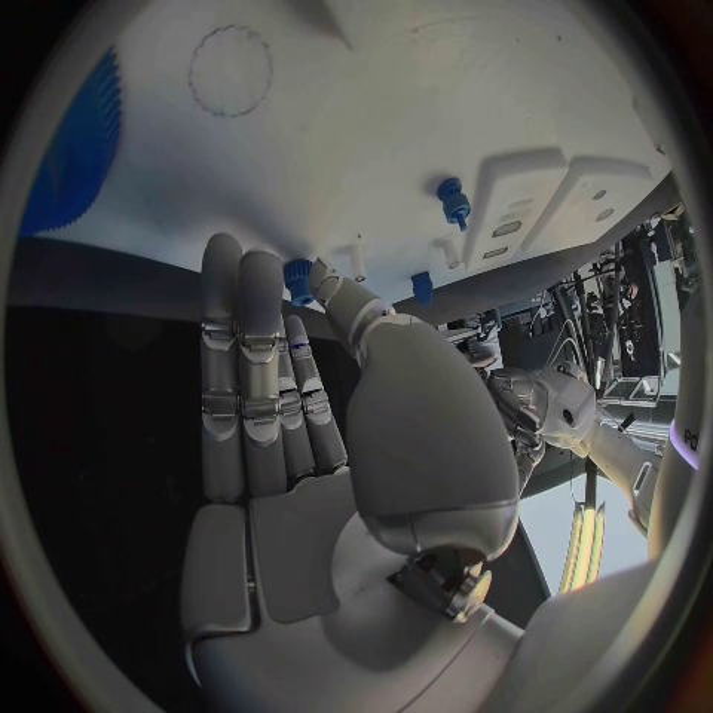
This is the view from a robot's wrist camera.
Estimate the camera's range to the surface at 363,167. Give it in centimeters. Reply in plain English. The range from the camera to the surface at 363,167 is 6.8 cm.
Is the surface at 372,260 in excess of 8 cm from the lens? Yes
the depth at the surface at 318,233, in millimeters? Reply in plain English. The depth of the surface at 318,233 is 103 mm.
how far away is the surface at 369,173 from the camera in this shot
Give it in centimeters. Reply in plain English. The camera is separated from the surface at 369,173 by 7.2 cm.
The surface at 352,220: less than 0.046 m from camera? No
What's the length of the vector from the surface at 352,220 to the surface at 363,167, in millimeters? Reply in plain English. The direct distance between the surface at 352,220 and the surface at 363,167 works out to 31 mm.
